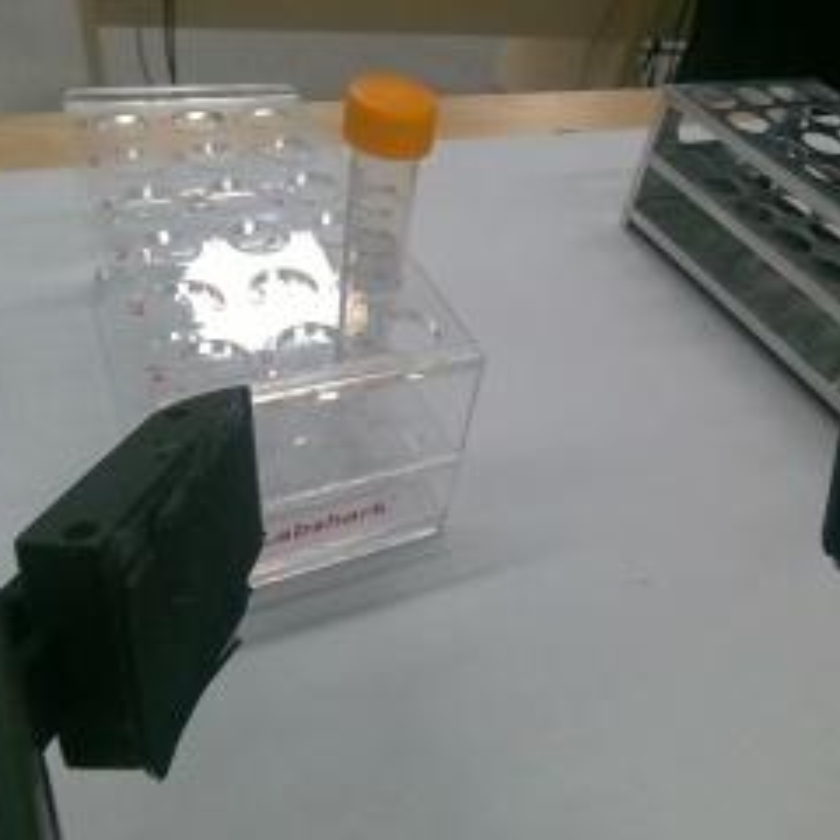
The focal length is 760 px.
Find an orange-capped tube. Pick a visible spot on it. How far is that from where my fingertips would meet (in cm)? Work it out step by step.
Where the fingertips would meet: pixel (532, 433), depth ≈ 11.2 cm
Orange-capped tube: pixel (390, 113), depth ≈ 16.4 cm
Forward = object depth - fingertip depth = 16.4 - 11.2 = 5.2 cm
Right of the fingertips ≈ -2.6 cm
Down from the fingertips ≈ -6.8 cm
Distance = √(forward² + right² + down²) = √(5.2² + (-2.6)² + (-6.8)²) = 8.9 cm
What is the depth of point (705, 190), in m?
0.341
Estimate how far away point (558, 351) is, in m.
0.311
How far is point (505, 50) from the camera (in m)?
2.226
